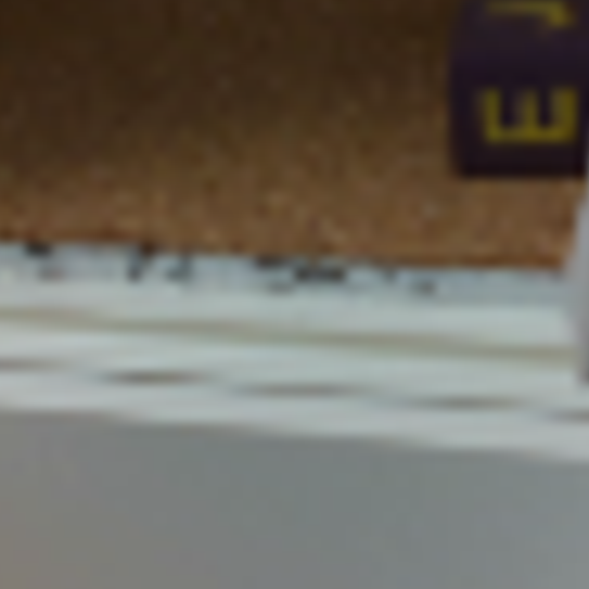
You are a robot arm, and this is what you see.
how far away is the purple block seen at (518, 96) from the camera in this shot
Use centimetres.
It's roughly 30.6 centimetres from the lens.
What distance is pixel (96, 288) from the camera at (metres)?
Depth: 0.312 metres.
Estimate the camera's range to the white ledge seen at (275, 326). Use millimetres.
The camera is 295 millimetres from the white ledge seen at (275, 326).
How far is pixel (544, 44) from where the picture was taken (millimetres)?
The depth is 296 millimetres.
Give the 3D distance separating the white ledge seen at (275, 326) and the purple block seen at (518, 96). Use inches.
About 3.0 inches apart.
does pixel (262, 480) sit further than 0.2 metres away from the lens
Yes
